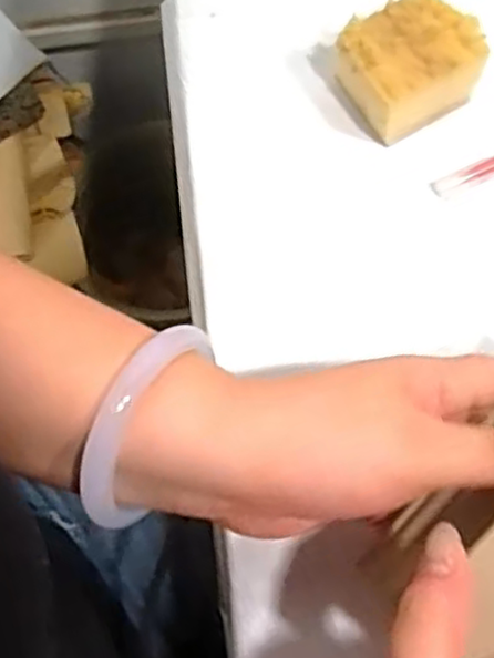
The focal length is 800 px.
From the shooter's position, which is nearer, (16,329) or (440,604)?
(440,604)

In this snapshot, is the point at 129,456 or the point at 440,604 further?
the point at 129,456

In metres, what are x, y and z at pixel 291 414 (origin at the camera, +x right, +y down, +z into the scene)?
(0.017, 0.032, 0.298)

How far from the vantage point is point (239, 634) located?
1.193 ft

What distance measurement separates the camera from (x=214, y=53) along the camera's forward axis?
463mm

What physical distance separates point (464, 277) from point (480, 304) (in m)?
0.017

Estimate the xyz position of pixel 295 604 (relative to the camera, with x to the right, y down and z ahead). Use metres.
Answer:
(0.022, 0.124, 0.366)

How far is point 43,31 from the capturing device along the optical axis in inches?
34.11

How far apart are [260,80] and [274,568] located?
268 millimetres

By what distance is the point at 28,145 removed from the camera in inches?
31.98

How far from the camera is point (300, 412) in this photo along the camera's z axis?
0.298m

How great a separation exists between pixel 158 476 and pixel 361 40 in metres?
0.246

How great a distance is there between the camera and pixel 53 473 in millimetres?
324

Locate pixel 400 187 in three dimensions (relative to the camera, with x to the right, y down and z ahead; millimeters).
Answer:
(84, -77, 430)

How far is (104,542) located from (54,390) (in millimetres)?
238

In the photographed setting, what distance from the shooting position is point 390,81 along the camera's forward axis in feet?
1.328

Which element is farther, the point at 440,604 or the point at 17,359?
the point at 17,359

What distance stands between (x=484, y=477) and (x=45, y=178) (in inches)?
25.03

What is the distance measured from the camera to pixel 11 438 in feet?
1.027

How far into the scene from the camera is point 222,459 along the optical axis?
0.289 m
